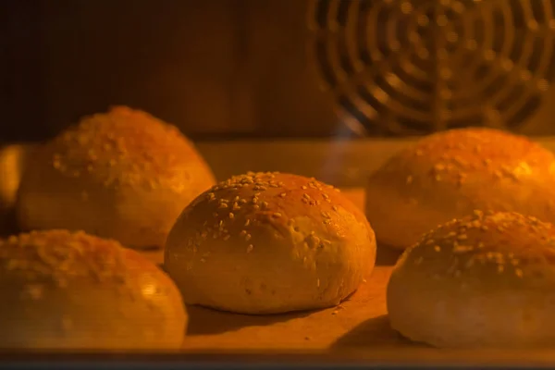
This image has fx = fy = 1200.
Prompt: Is the distance from the camera to the bread roll at (x=270, y=245) greater than the distance to pixel (x=176, y=181)?
(A) No
(B) Yes
Response: A

Prompt: what is distance of pixel (x=228, y=265) to the camera
(A) 13.2 in
(B) 22.9 in
(C) 4.4 in
(D) 7.6 in
Response: B

Prompt: Distance of pixel (x=474, y=170) from camera < 11 in?
(A) Yes
(B) No
Response: B

Prompt: Report the depth value at pixel (x=199, y=311).
(A) 23.2 in
(B) 49.9 in
(C) 10.8 in
(D) 107.4 in
Response: A

Prompt: How long would a straight line from pixel (x=228, y=265) to the bread roll at (x=270, y=245) be?
(A) 4.2 in
(B) 0.9 in
(C) 0.4 in
(D) 1.9 in
Response: B

